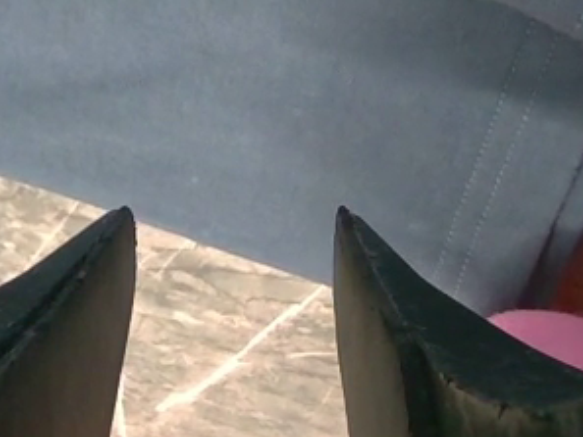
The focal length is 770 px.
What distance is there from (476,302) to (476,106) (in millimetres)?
57

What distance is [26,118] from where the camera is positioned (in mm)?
217

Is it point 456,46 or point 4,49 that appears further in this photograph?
point 4,49

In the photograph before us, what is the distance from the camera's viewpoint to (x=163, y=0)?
0.596ft

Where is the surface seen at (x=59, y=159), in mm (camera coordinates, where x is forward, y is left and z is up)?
(224, 68, 17)

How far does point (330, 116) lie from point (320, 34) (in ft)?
0.07

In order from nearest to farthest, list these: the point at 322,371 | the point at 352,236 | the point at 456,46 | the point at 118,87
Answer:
1. the point at 352,236
2. the point at 456,46
3. the point at 118,87
4. the point at 322,371

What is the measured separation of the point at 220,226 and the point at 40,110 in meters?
0.06

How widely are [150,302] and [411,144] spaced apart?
0.12m

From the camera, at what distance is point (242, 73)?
191mm

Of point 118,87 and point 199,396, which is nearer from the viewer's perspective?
point 118,87

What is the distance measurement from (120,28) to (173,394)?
0.17 m

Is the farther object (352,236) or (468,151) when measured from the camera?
(468,151)

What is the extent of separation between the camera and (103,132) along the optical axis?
0.21 metres

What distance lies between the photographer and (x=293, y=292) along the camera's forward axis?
0.25m

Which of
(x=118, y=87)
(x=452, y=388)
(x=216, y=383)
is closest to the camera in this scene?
(x=452, y=388)

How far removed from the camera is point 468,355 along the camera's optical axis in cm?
8.3

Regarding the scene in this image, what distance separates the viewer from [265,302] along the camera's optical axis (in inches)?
10.09

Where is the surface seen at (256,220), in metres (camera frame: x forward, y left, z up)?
(0.222, 0.010, 0.000)

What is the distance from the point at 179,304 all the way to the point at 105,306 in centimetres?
14.7

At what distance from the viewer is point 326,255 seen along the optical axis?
22.3 cm

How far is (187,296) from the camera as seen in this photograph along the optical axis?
10.43 inches

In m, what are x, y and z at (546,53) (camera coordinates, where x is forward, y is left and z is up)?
(0.167, -0.055, 0.036)
